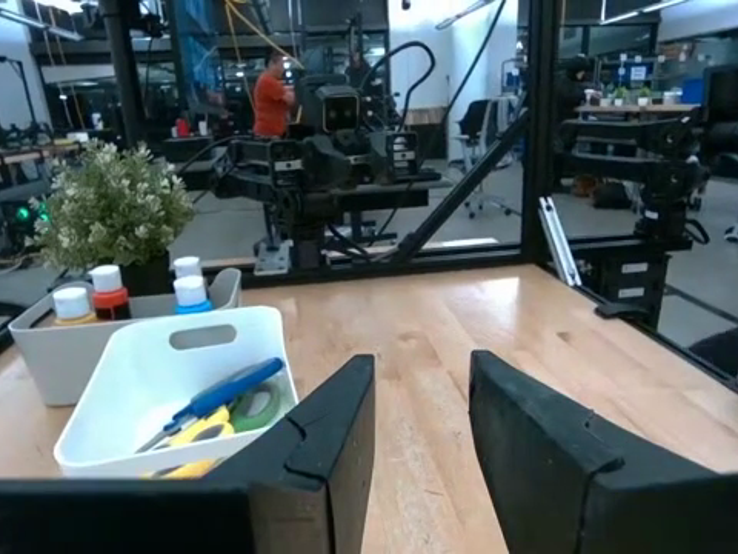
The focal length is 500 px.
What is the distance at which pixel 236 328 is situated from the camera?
451mm

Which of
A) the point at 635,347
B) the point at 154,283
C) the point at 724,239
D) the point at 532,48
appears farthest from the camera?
the point at 724,239

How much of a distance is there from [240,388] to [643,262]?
70.8 cm

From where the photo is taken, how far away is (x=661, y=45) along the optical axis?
14.390 feet

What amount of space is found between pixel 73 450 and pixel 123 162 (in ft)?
1.316

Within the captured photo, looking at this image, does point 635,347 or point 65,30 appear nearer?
point 635,347

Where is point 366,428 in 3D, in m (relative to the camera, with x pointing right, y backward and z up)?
(0.000, -0.086, -0.026)

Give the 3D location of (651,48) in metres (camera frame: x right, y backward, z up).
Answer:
(2.534, -4.433, 2.049)

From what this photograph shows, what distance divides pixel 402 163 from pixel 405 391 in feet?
0.946

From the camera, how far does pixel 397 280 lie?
0.750 m

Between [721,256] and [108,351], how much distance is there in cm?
389.5

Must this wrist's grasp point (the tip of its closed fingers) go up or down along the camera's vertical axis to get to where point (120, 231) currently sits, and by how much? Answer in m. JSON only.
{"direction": "up", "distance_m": 0.072}

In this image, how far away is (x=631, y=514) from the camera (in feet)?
0.164

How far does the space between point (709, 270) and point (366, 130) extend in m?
3.252

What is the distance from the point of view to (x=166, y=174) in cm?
60.9

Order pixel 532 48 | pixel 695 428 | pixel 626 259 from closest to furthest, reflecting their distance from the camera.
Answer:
pixel 695 428 < pixel 532 48 < pixel 626 259

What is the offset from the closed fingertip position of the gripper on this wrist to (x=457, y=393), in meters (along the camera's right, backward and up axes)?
(0.069, -0.341, -0.085)

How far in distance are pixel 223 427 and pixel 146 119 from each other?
1.055 metres

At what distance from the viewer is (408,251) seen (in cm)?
77.5

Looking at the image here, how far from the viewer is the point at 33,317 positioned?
18.82 inches

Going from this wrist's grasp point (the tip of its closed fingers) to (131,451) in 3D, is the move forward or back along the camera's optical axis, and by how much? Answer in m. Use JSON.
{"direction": "forward", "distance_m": 0.266}

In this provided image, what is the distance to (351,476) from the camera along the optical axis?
71 mm

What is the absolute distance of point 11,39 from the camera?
4.246 metres

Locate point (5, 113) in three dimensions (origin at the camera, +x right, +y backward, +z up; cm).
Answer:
(-308.1, -421.5, 138.6)

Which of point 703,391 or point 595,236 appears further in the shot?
point 595,236

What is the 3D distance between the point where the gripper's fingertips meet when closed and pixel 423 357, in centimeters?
41.3

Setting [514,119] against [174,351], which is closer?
[174,351]
